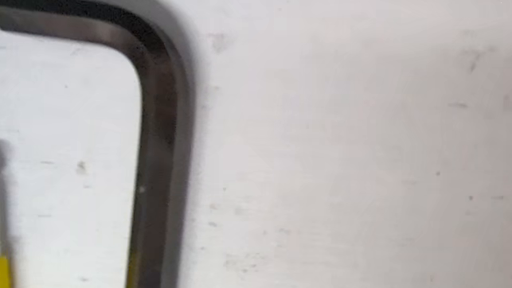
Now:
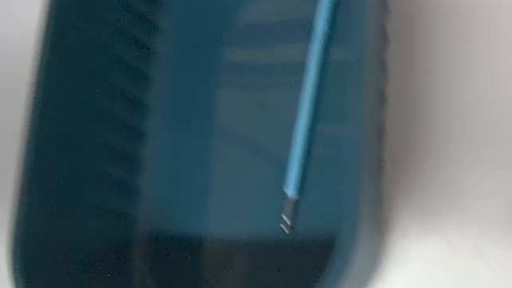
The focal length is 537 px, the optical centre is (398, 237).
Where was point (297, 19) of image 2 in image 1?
out of view
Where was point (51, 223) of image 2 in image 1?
out of view
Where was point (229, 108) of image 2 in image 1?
out of view
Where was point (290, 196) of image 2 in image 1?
out of view
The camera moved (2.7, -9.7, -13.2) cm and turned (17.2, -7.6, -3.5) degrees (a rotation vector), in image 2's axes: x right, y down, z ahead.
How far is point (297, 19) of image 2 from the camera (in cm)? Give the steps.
Same point in image 1: out of view, so can't triangulate
Depth ≈ 29.5 cm
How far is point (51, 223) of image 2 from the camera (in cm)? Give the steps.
Same point in image 1: out of view, so can't triangulate
Depth ≈ 24.7 cm
